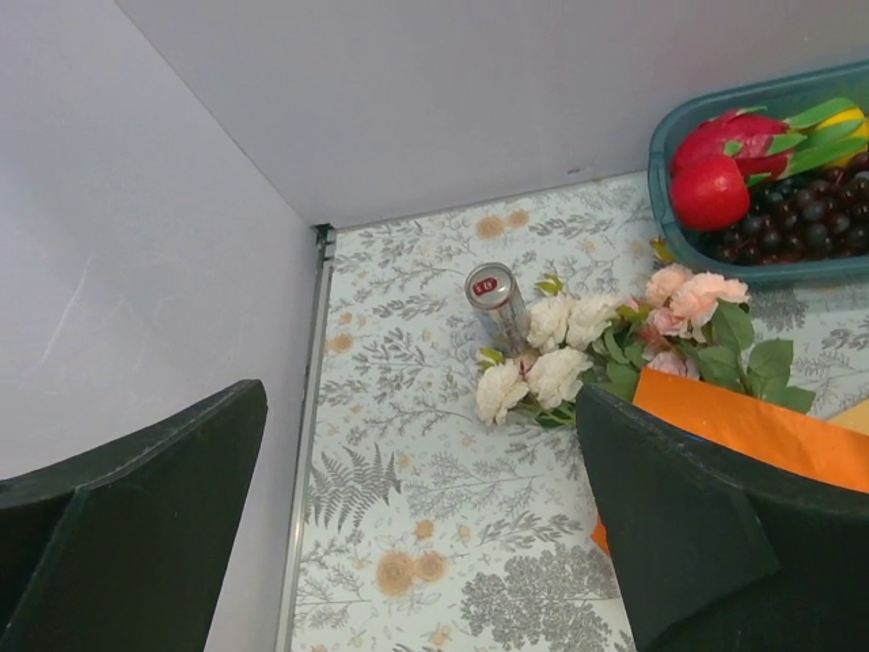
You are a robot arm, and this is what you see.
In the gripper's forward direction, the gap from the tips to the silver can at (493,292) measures 29 cm.
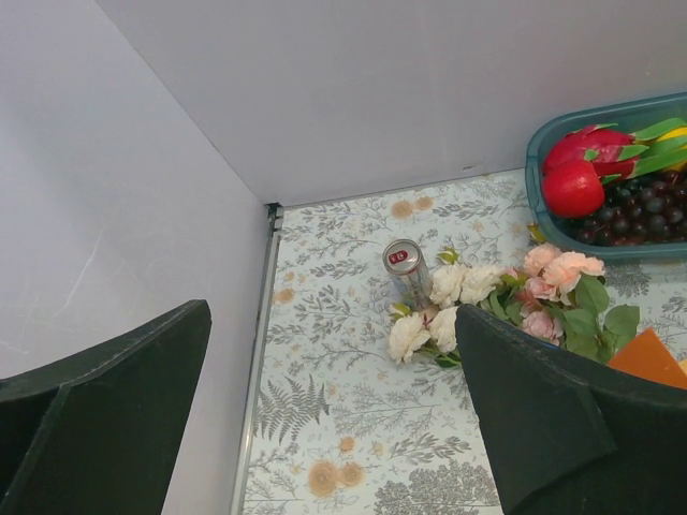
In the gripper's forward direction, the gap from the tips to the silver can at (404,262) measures 27 cm.
